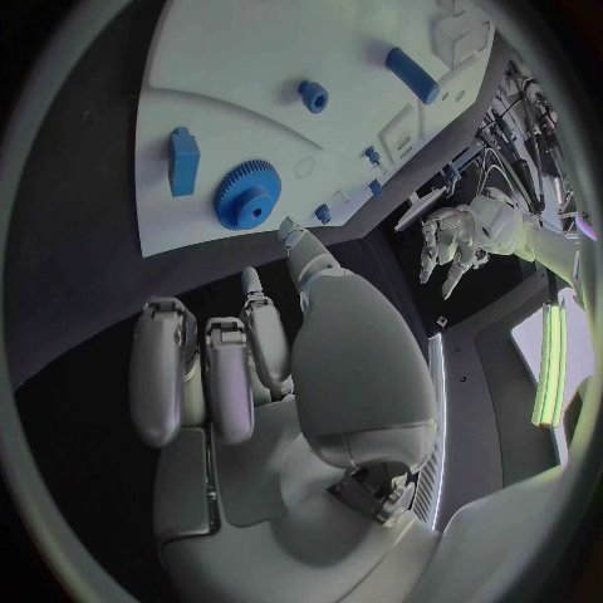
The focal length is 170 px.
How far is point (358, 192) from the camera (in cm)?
27.9
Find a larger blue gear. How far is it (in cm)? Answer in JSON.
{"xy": [245, 197], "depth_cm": 11.6}
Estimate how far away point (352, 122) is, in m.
0.11
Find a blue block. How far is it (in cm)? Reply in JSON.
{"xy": [185, 156], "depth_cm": 5.6}
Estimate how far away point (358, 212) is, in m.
0.40
